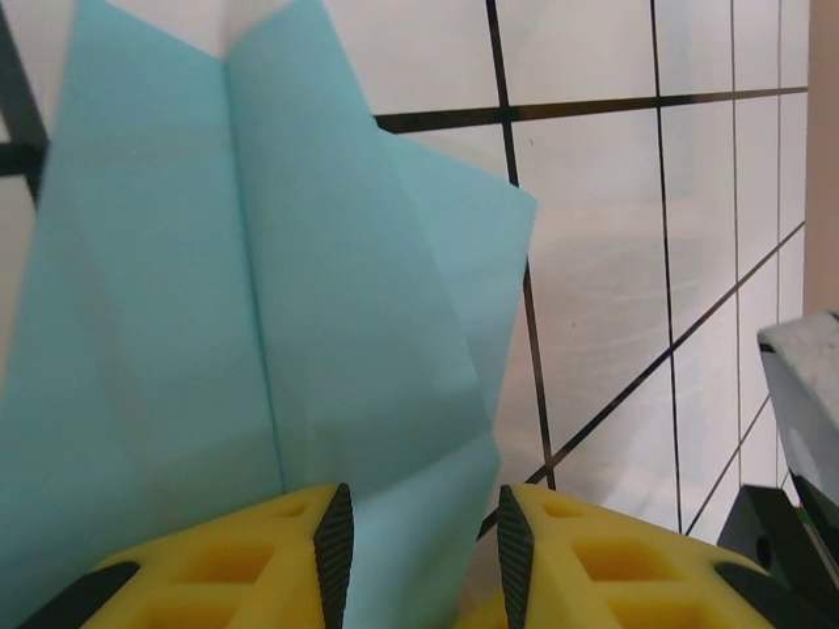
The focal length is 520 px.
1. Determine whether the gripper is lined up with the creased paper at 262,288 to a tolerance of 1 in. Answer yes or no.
No.
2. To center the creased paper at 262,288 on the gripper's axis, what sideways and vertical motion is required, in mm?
left: 27, up: 38
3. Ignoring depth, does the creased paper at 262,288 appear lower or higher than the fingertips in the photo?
Higher.
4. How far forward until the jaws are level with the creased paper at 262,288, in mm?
10
